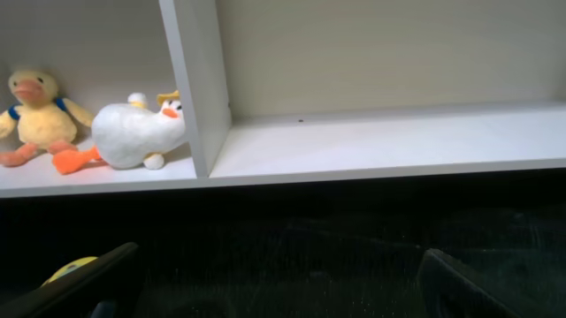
How far away does the yellow duck plush sit from the point where this was shot? -> 39.0 centimetres
Based on this wrist cam shot, is the yellow duck plush left of where the TCP is now? -> yep
